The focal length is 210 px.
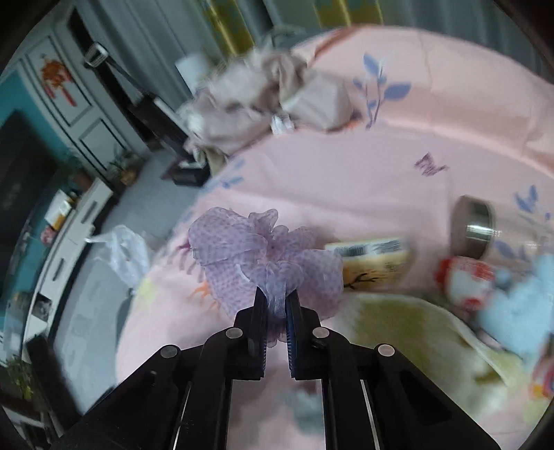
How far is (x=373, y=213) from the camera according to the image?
24.1 centimetres

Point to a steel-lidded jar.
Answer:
(474, 228)

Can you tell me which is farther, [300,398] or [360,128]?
[360,128]

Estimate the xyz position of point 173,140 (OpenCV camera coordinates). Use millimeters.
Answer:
(-568, -538, 1014)

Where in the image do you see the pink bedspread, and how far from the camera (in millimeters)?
(381, 179), 264 millimeters

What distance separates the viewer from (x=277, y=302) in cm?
10.6

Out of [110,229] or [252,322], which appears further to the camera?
[110,229]

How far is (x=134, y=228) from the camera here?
1223 millimetres

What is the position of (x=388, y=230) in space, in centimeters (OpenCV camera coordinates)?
(13.0, -0.7, 22.3)

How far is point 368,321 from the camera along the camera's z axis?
141 millimetres

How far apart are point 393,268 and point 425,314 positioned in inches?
2.03

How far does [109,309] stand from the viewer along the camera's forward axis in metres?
0.958

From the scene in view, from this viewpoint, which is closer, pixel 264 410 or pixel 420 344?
pixel 420 344

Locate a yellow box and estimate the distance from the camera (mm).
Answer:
(374, 256), 165 mm

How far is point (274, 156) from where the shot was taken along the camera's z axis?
0.359m

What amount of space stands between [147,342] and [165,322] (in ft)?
0.159

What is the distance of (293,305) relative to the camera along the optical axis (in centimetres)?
9.7

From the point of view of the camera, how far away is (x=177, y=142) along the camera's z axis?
103.5cm

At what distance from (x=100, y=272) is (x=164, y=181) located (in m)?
0.853

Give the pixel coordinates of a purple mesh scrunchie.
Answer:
(262,256)

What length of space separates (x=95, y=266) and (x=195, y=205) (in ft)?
5.175
